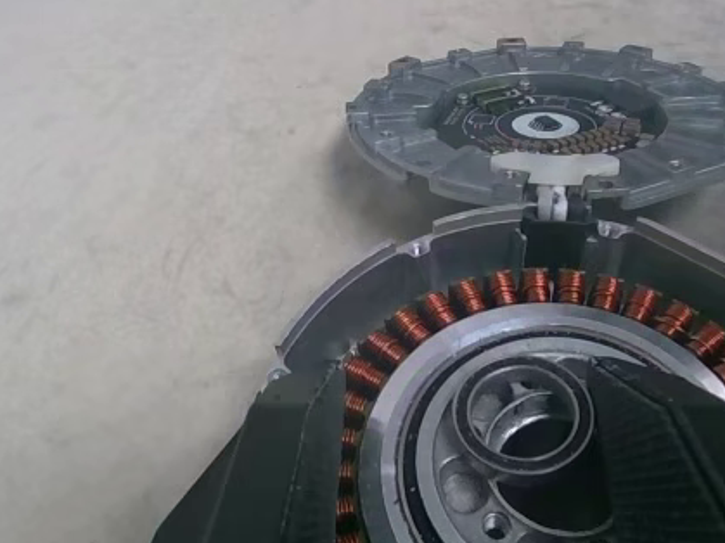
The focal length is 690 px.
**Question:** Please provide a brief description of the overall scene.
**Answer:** An opened motor-like device rests on a pale surface, showing a ring of copper wire coils around a metal ring and a central hub. A round metal cover holding a circuit board lies behind it. Dark gripper fingers extend into view from the bottom of the image.

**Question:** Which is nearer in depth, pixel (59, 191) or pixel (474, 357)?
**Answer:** Pixel (474, 357), it seems.

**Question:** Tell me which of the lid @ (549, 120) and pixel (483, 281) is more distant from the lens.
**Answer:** The lid @ (549, 120) is more distant.

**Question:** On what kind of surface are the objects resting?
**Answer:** A plain, pale grey-beige surface.

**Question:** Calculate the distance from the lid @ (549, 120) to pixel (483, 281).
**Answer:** Estimated: 5.1cm.

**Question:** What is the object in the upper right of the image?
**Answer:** It is a round, grey metal cover with a dark circuit board in its centre.

